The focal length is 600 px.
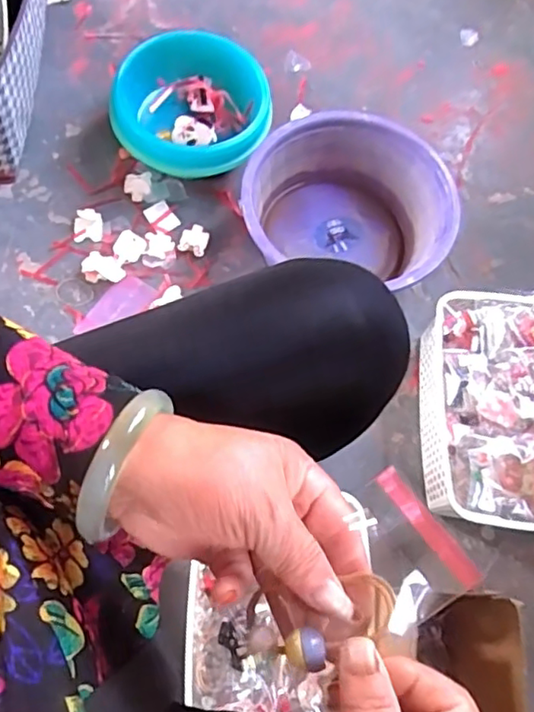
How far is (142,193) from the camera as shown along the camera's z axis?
92.4cm

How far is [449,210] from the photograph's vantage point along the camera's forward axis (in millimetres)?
862

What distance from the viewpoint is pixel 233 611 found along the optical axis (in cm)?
64.4

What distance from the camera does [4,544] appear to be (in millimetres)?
226

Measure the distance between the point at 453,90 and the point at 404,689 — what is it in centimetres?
106.1

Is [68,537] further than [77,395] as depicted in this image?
Yes

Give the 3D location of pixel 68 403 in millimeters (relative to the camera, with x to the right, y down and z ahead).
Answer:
(-89, 21, 257)

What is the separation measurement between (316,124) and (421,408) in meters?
0.43

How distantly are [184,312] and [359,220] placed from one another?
639mm

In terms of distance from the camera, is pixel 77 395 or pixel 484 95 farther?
pixel 484 95

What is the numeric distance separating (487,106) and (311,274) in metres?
0.88

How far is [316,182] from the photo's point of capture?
963 mm

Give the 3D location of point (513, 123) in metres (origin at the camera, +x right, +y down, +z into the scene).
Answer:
(0.407, -0.392, 1.104)

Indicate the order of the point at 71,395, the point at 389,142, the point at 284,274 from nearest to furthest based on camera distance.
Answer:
the point at 71,395
the point at 284,274
the point at 389,142

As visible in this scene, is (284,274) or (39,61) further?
(39,61)

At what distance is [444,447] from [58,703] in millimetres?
634

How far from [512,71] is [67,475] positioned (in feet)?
3.80

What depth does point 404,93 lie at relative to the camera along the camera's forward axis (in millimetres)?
1064

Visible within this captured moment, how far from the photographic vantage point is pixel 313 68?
3.477 feet

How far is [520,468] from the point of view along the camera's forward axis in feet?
2.50

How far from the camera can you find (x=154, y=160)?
2.951 feet

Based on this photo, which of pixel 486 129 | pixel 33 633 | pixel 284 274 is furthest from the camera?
pixel 486 129

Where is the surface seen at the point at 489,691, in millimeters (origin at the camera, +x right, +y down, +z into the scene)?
(217, 337, 628)
